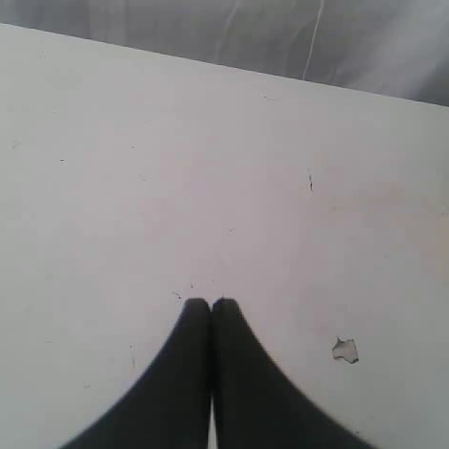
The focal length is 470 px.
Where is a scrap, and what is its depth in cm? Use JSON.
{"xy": [345, 351], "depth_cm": 36.9}
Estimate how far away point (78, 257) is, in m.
0.402
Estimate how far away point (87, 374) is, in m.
0.325
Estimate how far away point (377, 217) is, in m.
0.504
